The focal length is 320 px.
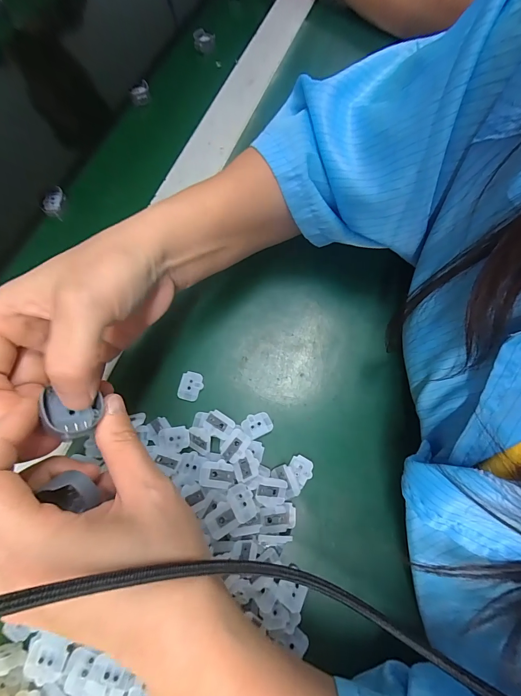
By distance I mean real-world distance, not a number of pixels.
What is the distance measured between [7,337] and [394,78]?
28.3 cm

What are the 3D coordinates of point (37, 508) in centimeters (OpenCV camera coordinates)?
(-7.9, 5.7, 11.2)

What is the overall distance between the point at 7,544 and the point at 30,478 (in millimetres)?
50

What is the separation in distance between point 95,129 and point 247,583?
4.412ft

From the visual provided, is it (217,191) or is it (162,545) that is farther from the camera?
(217,191)

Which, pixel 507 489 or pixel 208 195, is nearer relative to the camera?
pixel 507 489

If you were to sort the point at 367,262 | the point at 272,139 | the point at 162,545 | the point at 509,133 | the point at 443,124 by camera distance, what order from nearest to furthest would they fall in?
the point at 162,545 → the point at 509,133 → the point at 443,124 → the point at 272,139 → the point at 367,262

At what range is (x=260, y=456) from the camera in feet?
0.743

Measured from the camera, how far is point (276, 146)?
0.717 ft

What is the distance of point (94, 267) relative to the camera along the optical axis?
0.469 ft

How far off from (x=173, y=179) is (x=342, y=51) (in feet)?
1.024

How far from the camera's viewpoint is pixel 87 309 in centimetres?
13.6

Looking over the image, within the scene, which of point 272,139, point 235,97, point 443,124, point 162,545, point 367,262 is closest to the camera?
point 162,545

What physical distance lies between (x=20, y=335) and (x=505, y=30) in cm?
27.8

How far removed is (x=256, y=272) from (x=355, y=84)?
0.148m

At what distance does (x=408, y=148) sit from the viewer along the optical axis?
0.189 m

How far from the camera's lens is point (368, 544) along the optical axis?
21.4cm

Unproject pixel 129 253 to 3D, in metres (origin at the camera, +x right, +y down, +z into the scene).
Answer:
(-0.066, -0.047, 0.158)

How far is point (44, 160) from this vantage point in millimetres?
1007

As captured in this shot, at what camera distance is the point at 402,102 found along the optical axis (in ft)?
0.639

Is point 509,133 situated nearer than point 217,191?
Yes

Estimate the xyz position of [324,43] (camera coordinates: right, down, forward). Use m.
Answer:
(0.084, -0.400, 0.415)

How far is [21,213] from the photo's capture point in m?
1.059
